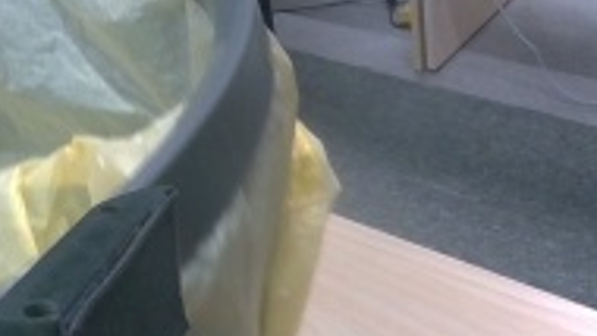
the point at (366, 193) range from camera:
151.4 centimetres
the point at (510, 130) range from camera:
161.3 centimetres
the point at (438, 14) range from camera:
181.0 centimetres
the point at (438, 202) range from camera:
145.1 centimetres
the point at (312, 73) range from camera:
196.5 centimetres
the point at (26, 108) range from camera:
28.0 centimetres
